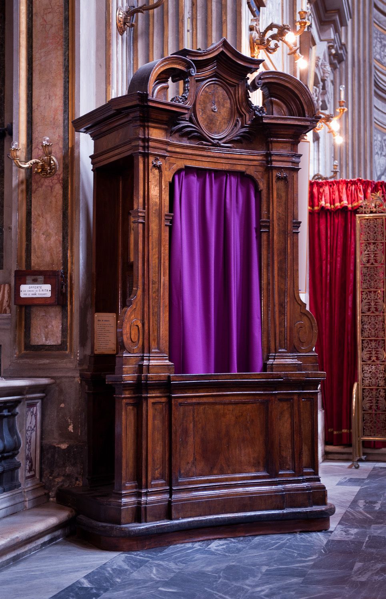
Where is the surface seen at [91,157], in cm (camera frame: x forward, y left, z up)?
(500, 72, 101)

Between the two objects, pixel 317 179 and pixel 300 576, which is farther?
pixel 317 179

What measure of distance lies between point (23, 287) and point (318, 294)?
3.76 m

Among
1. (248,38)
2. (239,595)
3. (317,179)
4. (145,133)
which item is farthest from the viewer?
(317,179)

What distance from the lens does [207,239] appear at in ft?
15.6

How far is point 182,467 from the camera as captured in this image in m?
4.47

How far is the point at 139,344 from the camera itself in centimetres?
444

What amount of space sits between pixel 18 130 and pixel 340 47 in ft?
31.1

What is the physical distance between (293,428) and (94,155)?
2.34 metres

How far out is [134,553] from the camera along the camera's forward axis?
4.12 metres

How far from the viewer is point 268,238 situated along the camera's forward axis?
16.0 ft

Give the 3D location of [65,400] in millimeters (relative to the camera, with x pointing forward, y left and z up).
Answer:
(4949, 890, -709)

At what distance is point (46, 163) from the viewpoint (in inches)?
198

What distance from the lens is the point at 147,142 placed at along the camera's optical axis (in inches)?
177

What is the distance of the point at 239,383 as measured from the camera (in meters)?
4.62

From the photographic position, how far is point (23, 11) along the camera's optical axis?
518cm

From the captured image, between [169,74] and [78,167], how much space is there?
95 cm

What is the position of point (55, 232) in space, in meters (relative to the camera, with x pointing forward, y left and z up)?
(5.06, 0.98, 0.48)

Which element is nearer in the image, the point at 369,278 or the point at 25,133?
the point at 25,133

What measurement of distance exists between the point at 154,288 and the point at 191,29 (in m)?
2.94

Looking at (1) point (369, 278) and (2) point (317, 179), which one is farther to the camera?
(2) point (317, 179)

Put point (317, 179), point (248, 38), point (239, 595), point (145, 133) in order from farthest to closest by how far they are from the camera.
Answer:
point (317, 179) → point (248, 38) → point (145, 133) → point (239, 595)

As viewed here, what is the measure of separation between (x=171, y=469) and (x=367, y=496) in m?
1.98
